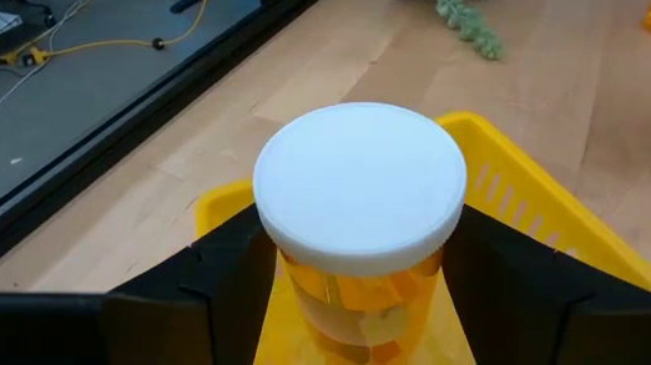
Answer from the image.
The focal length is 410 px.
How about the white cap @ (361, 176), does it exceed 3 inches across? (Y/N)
N
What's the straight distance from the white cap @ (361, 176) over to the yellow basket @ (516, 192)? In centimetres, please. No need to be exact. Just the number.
9
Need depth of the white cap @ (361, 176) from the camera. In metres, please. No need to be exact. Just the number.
0.08
